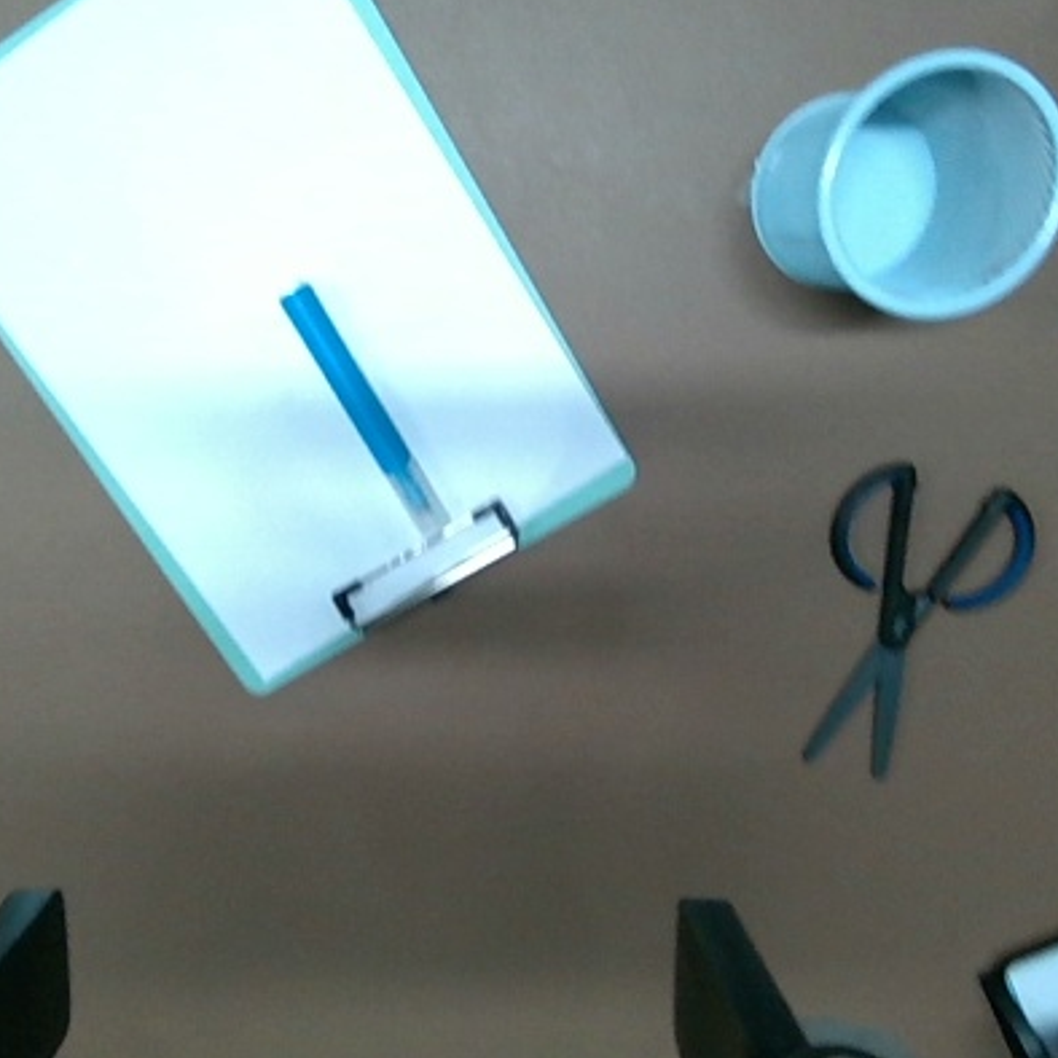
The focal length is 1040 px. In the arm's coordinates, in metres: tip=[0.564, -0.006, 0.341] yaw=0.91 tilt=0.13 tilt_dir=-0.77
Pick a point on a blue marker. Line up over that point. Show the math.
Blue marker: pixel (331, 355)
Spot straight below the gripper: (429, 495)
Offset right in the image ≈ -0.042 m
Offset up in the image ≈ 0.067 m
Image right, in the arm's axes = (cos(yaw), sin(yaw)) = (cos(0.91), sin(0.91)) = (0.614, 0.790)
Image up, in the arm's axes = (-sin(yaw), cos(yaw)) = (-0.790, 0.614)
Move = offset right × image right + offset up × image up = -0.042 × (0.614, 0.790) + 0.067 × (-0.790, 0.614) = (-0.079, 0.008) m
New position = tip + move = (0.564, -0.006) + (-0.079, 0.008) = (0.485, 0.002) m
Distance to move = √((-0.079)² + 0.008²) = 0.079 m
Lined up before the move (within 0.02 m)? 0.079 ≥ 0.02, so no
